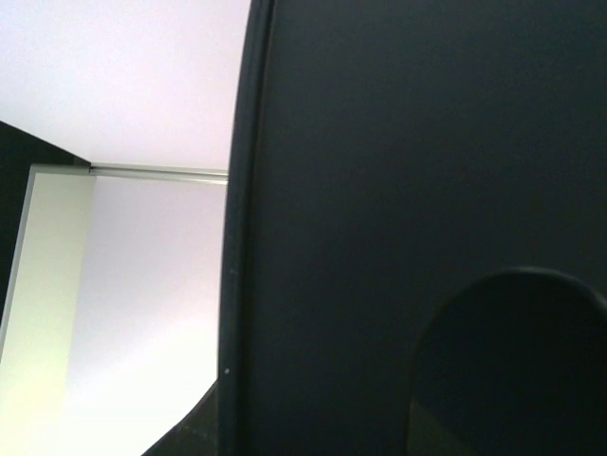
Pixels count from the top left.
Which of pixel (410, 129) and pixel (201, 212) is at the greater distance from the camera?
Answer:
Pixel (201, 212) lies farther out.
which of pixel (77, 249) and pixel (412, 39) does the camera see from farther away
Answer:
My answer is pixel (77, 249).
What's the distance from my viewpoint to pixel (224, 72)? (Unit: inches)
Answer:
Its depth is about 17.8 inches.
Distance of pixel (294, 135) from the lens? (Unit: inches)
Answer:
Maybe 3.0 inches.
depth from camera for pixel (492, 205)
(Unit: inches)
Answer:
2.8 inches.
